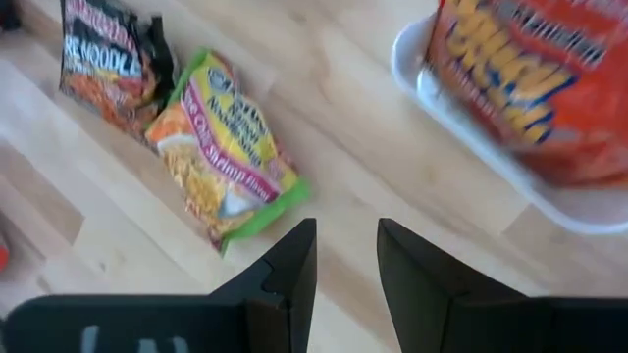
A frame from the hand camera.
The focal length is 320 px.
Determine whether the point at (544, 84) or the point at (67, 19) is closer to the camera.

point at (544, 84)

camera to the point at (95, 289) distance pls
(Unit: centimeters) Leave out the unit.

37.3

does the point at (115, 201) exceed 44 centimetres in distance from the camera
Answer yes or no.

No.

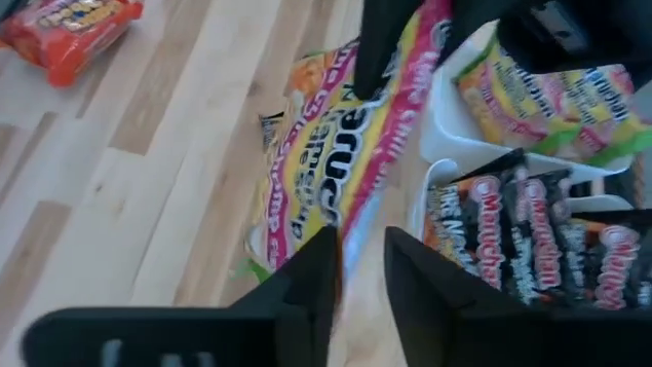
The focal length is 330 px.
Determine whether the point at (429, 186) or the point at (165, 56) is closer to the camera.

point at (429, 186)

camera to the point at (394, 65) distance pls
(Unit: centimeters) Leave out the unit.

11.2

does the point at (97, 164) exceed 60 centimetres in distance from the camera
Answer yes or no.

No.

